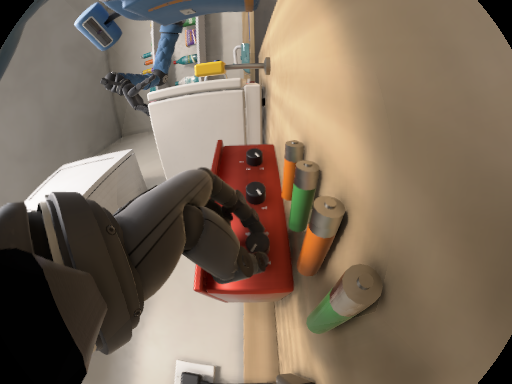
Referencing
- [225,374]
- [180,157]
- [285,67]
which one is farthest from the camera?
[180,157]

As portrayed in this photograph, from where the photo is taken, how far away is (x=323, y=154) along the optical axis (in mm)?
89

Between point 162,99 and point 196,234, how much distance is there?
49.8cm

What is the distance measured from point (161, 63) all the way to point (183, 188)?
0.863 metres

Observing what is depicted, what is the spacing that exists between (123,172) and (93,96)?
160.5 cm

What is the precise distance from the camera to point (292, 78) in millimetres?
136

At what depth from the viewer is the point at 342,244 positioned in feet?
0.225

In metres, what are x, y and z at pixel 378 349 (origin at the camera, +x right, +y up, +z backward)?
(0.039, -0.050, -0.030)

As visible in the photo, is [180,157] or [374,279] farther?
[180,157]

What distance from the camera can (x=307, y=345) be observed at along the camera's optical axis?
3.83 inches

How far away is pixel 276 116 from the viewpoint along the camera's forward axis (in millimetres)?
256

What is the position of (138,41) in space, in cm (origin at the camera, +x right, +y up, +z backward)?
(-124.1, 158.9, -107.5)

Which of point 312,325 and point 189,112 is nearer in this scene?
point 312,325

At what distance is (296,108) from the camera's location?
0.136m

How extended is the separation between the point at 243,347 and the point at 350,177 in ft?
1.296

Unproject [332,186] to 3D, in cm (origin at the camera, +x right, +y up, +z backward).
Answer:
(3.7, 0.3, -8.0)

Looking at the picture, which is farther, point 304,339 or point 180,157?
point 180,157

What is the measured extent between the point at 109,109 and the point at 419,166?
94.87 inches

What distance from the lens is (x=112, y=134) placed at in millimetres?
1526

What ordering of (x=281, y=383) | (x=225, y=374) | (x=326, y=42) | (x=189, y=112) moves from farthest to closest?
(x=189, y=112) → (x=225, y=374) → (x=281, y=383) → (x=326, y=42)

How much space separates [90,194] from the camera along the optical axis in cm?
37.5

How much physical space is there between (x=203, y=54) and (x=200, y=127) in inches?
53.49

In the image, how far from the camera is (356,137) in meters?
0.055
